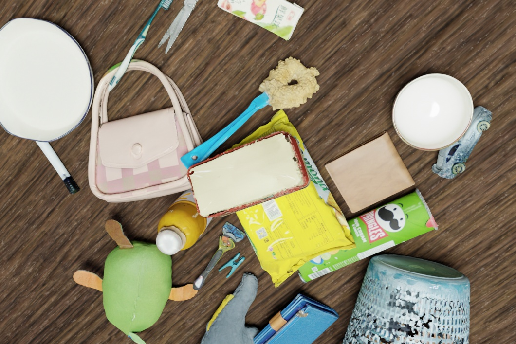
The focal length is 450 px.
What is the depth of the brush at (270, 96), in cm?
69.7
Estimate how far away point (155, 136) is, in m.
0.711
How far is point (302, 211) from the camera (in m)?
0.686
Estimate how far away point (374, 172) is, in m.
0.732
